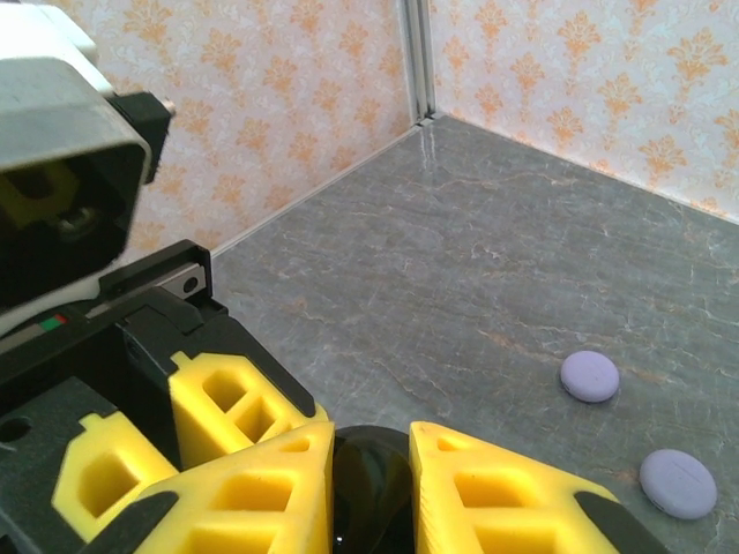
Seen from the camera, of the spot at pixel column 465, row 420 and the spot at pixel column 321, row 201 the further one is the spot at pixel column 321, row 201.
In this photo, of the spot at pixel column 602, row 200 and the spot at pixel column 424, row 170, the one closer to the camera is the spot at pixel column 602, row 200.
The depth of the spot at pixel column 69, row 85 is 7.8 cm.
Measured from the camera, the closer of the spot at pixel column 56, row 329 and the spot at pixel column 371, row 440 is the spot at pixel column 371, row 440.
